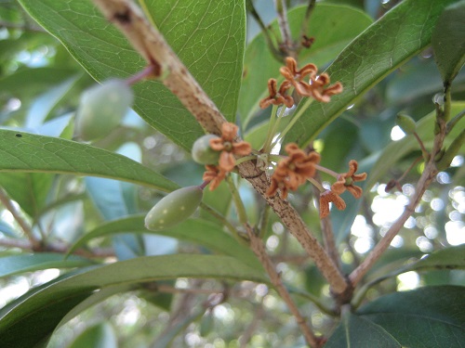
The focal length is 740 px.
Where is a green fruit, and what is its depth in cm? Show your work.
Position in the image: (102, 109)
Opposite edges: (79, 135), (125, 83)
Size in pixels = √((125 - 79)² + (135 - 83)²) = 69 px
True size ≈ 1.6 cm
Distance from the camera = focal length · true size / size in pixels = 740 · 1.6 / 69 = 17.2 cm
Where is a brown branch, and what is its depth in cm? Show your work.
Position in the image: (406, 212)
Opposite edges: (354, 286), (444, 122)
Size in pixels = √((444 - 354)² + (286 - 122)²) = 187 px
True size ≈ 6.3 cm
Distance from the camera = focal length · true size / size in pixels = 740 · 6.3 / 187 = 24.9 cm
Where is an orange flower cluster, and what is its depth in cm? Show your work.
Position in the image: (300, 84)
Opposite edges: (268, 88), (338, 82)
Size in pixels = √((338 - 268)² + (88 - 82)²) = 70 px
True size ≈ 2.0 cm
Distance from the camera = focal length · true size / size in pixels = 740 · 2.0 / 70 = 21.1 cm
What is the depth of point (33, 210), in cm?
36.3
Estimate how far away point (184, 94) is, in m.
0.19
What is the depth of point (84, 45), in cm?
22.9
